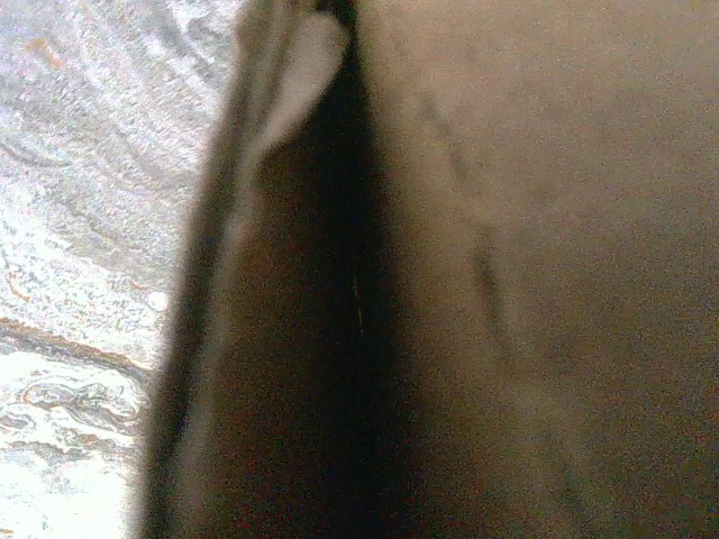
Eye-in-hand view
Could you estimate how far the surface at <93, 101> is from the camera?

About 20.7 cm.

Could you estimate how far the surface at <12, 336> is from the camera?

About 21.5 cm.

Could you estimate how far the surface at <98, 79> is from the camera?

About 20.6 cm.

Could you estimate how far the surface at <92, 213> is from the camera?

About 21.7 cm.

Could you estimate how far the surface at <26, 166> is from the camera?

About 20.3 cm.

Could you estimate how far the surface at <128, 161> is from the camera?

About 21.8 cm.

